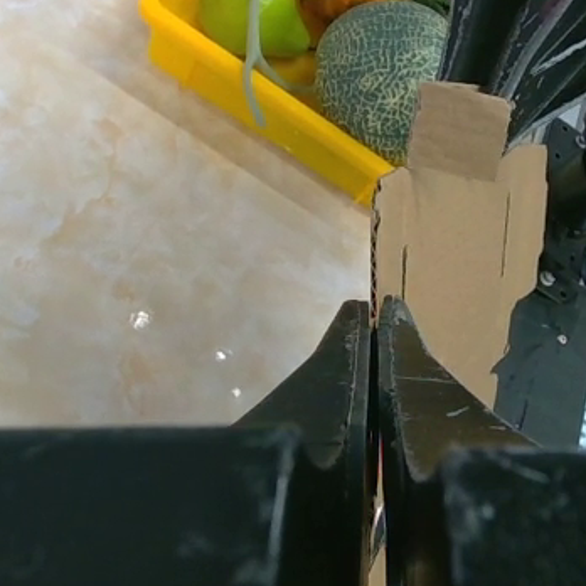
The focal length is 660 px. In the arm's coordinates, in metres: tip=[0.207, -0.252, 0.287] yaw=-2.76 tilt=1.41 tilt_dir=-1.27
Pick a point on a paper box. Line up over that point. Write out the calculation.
Paper box: at (458, 214)
Where the gripper would land: (167, 485)
Gap right in the picture ~ 0.028 m
Gap up in the picture ~ 0.036 m
Picture right, in the arm's axes = (cos(yaw), sin(yaw)) = (cos(-2.76), sin(-2.76)) = (-0.928, -0.372)
Picture up, in the arm's axes = (-sin(yaw), cos(yaw)) = (0.372, -0.928)
Move = gap right * picture right + gap up * picture up = 0.028 * (-0.928, -0.372) + 0.036 * (0.372, -0.928) = (-0.013, -0.044) m
New position = tip + move = (0.207, -0.252) + (-0.013, -0.044) = (0.194, -0.296) m
Distance to move = sqrt((-0.013)**2 + (-0.044)**2) = 0.046 m
Lined up already (within 0.02 m)? 0.046 >= 0.02, so no
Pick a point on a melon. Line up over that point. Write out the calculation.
Melon: at (381, 49)
Where the gripper would land: (167, 485)
Gap right in the picture ~ 0.075 m
Gap up in the picture ~ 0.256 m
Picture right, in the arm's axes = (cos(yaw), sin(yaw)) = (cos(-2.76), sin(-2.76)) = (-0.928, -0.372)
Picture up, in the arm's axes = (-sin(yaw), cos(yaw)) = (0.372, -0.928)
Move = gap right * picture right + gap up * picture up = 0.075 * (-0.928, -0.372) + 0.256 * (0.372, -0.928) = (0.026, -0.265) m
New position = tip + move = (0.207, -0.252) + (0.026, -0.265) = (0.233, -0.517) m
Distance to move = sqrt(0.026**2 + (-0.265)**2) = 0.266 m
Lined up already (within 0.02 m)? 0.266 >= 0.02, so no
